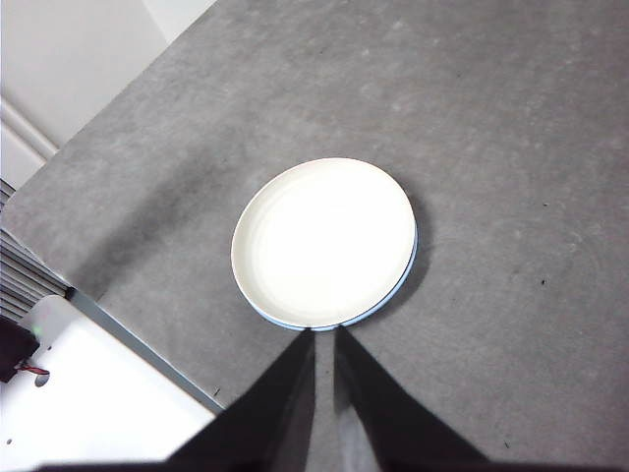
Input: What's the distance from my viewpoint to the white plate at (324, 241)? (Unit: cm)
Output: 49.0 cm
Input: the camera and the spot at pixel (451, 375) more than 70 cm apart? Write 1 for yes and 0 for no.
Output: 0
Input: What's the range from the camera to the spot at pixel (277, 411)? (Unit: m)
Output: 0.080 m
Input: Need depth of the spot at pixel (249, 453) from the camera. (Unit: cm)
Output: 6.8 cm
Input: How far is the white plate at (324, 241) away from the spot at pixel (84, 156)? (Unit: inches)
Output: 18.9 in
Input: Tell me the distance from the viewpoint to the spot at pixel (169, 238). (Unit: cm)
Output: 57.6 cm
